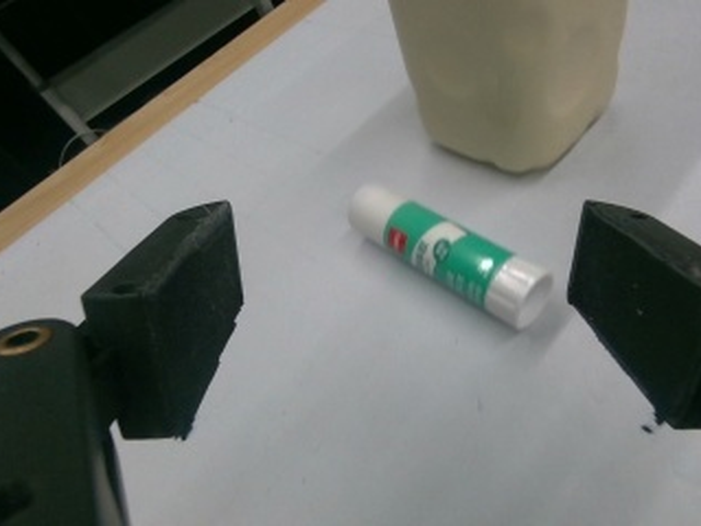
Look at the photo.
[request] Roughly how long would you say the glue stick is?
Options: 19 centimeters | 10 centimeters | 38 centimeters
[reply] 10 centimeters
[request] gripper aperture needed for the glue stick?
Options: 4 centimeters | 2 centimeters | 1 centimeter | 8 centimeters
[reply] 2 centimeters
